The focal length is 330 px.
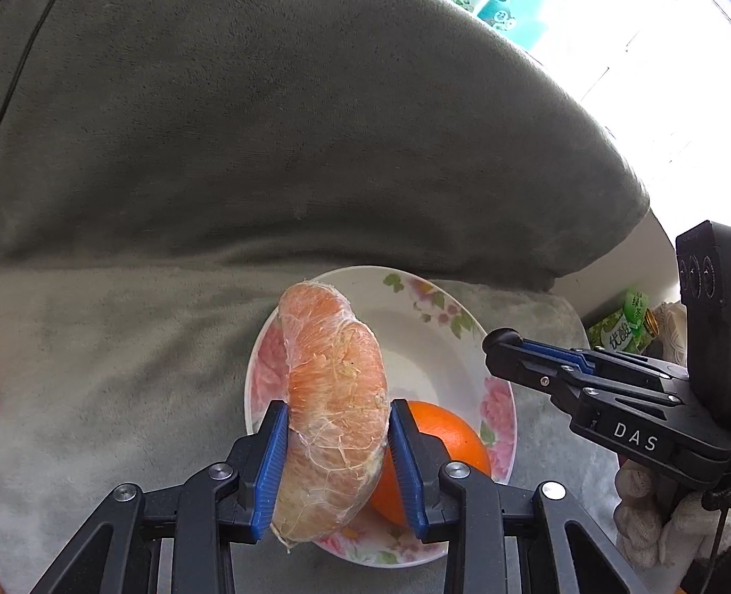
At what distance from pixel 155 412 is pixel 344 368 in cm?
10.9

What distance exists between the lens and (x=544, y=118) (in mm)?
173

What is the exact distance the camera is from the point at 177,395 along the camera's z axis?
0.475ft

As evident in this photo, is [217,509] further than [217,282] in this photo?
No

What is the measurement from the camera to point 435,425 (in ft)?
0.46

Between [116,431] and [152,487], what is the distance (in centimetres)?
3.4

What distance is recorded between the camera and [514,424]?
19.7cm

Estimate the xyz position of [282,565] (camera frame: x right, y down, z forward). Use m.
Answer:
(-0.040, 0.137, 0.122)

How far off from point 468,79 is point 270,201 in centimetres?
14.3

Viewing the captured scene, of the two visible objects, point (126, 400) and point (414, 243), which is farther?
point (414, 243)

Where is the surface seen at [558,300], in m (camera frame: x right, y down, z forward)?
(0.254, -0.001, 0.378)

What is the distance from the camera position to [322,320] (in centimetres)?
12.0

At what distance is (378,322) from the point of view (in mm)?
211

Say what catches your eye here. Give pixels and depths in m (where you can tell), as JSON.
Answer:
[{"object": "peeled pomelo segment", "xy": [335, 412], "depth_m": 0.101}, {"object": "orange", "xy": [451, 439]}, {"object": "white flowered plate", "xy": [429, 337], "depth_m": 0.221}, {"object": "grey blanket", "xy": [105, 370], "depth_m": 0.131}]

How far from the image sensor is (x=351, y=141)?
0.569 feet

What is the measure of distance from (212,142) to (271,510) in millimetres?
172

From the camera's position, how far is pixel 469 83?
15.0 centimetres

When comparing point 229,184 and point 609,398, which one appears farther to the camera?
point 229,184
